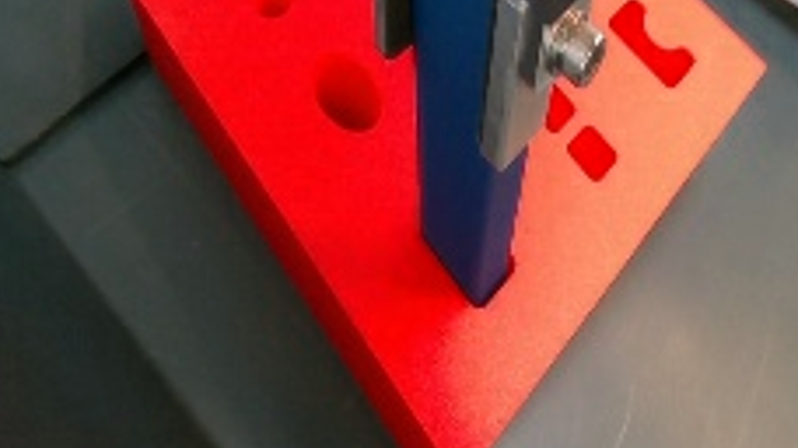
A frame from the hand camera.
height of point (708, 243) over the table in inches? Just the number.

0.0

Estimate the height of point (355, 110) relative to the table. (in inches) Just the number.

1.3

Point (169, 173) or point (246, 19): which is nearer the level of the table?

point (169, 173)

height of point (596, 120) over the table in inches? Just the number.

2.3

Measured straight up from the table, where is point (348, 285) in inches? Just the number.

2.1

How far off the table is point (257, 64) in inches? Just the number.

2.1

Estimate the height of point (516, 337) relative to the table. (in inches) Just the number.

2.2

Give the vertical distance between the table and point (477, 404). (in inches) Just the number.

2.1

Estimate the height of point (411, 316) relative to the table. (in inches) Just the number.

2.1

